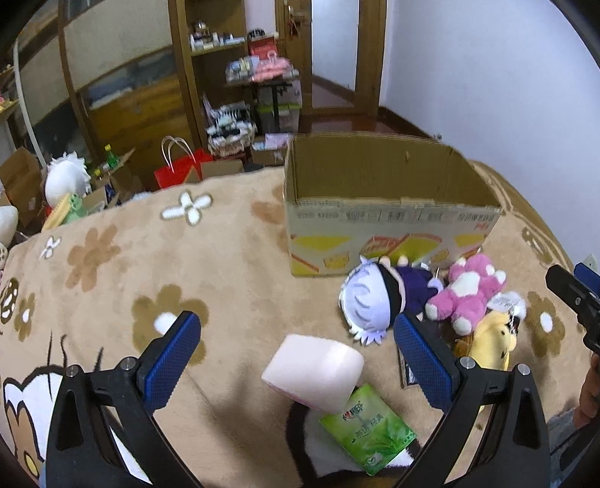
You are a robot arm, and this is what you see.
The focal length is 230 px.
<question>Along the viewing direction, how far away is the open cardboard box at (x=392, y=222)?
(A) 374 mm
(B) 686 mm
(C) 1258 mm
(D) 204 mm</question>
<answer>D</answer>
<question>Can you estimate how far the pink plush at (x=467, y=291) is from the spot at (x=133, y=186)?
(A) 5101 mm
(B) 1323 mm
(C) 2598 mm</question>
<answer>B</answer>
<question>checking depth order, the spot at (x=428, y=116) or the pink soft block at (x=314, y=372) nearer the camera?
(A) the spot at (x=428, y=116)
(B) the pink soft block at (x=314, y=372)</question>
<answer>B</answer>
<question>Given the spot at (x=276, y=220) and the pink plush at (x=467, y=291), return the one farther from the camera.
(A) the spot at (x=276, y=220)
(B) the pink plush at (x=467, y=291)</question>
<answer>A</answer>
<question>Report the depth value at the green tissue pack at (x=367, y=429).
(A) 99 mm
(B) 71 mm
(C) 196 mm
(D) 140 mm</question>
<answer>D</answer>
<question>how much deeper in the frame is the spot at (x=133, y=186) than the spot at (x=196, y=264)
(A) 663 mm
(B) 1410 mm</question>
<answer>A</answer>
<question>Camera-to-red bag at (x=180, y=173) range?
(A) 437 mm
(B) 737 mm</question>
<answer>B</answer>
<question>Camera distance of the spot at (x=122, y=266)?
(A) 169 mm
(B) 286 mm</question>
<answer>B</answer>
